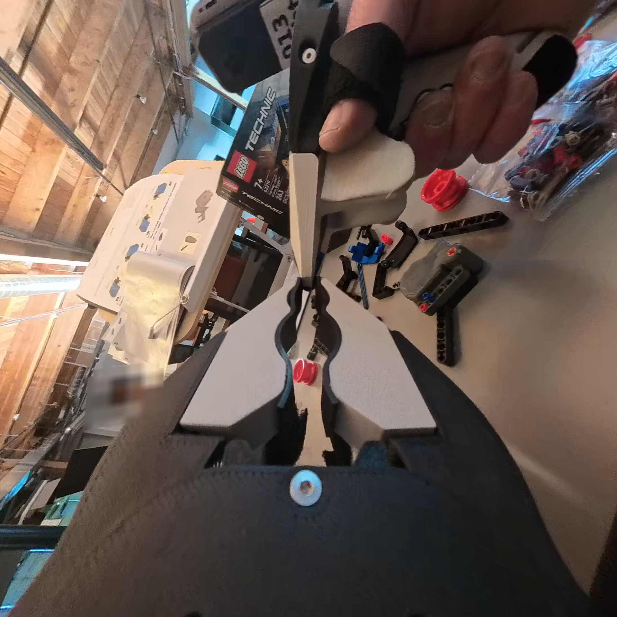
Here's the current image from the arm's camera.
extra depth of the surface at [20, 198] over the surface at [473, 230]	319.4 centimetres.
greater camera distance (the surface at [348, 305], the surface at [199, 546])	The surface at [348, 305].
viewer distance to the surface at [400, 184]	12.0 centimetres.
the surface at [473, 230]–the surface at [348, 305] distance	14.6 centimetres.
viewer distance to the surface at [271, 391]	7.2 centimetres.
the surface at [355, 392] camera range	7.2 centimetres.
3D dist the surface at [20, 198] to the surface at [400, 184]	520.7 centimetres.
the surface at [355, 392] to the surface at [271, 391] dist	2.4 centimetres.
